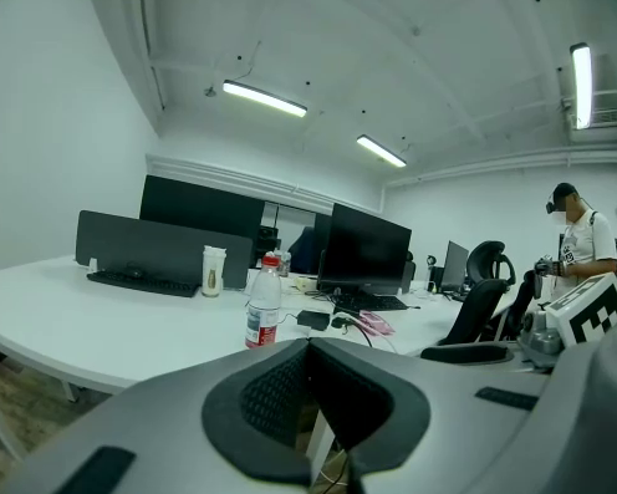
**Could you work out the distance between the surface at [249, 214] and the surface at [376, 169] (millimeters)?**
Around 4458 mm, point to point.

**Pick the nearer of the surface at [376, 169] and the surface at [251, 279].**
The surface at [251, 279], I think.

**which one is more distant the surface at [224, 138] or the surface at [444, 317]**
The surface at [224, 138] lies farther out.

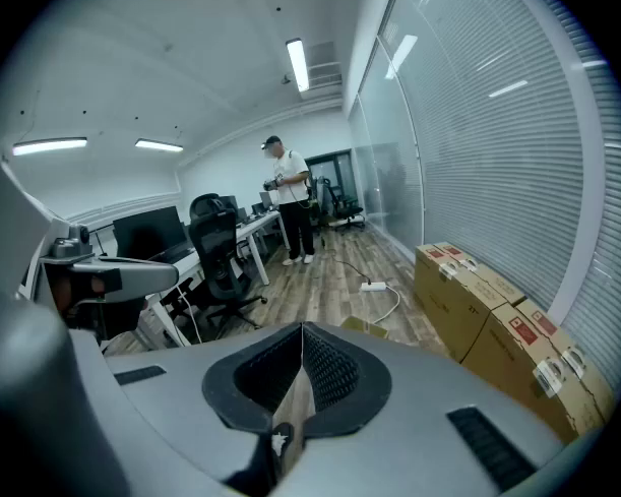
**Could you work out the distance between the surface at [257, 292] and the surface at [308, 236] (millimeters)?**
Around 1006 mm, point to point.

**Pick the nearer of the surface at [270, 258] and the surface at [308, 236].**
The surface at [308, 236], I think.

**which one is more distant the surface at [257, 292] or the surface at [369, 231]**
The surface at [369, 231] lies farther out.

